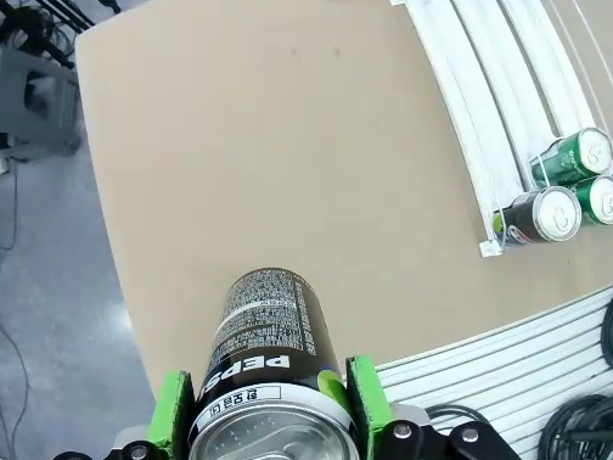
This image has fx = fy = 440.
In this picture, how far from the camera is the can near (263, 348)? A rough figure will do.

Close to 14 cm.

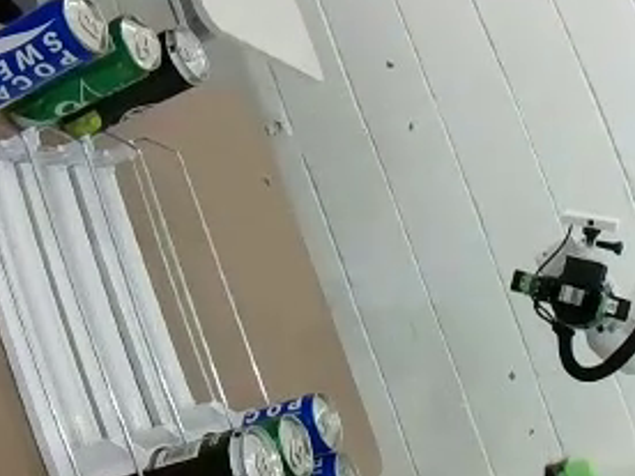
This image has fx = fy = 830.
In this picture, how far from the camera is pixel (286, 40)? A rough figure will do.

Close to 157 cm.

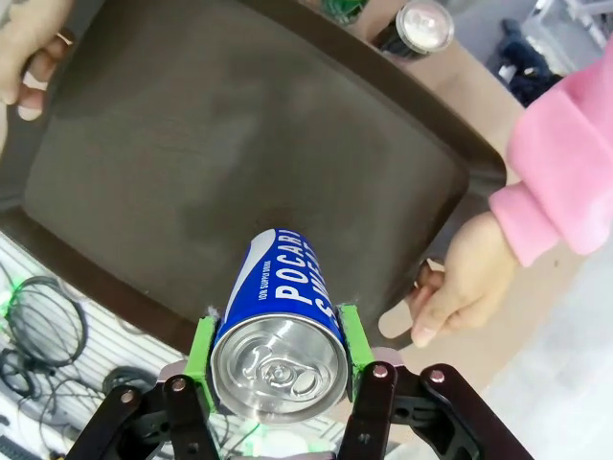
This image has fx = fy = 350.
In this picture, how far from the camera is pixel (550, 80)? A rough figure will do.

Close to 108 cm.

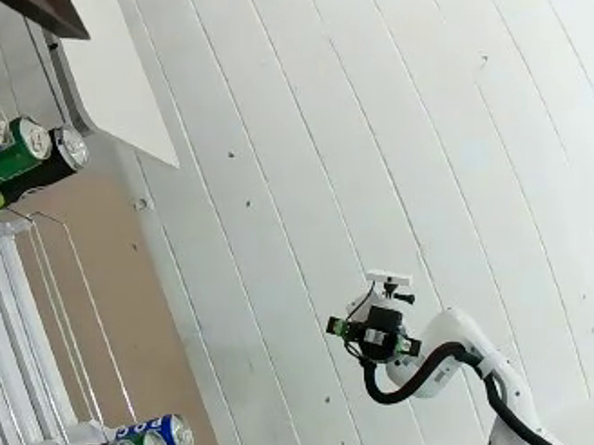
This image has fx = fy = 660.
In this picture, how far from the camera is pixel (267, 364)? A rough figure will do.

Close to 212 cm.

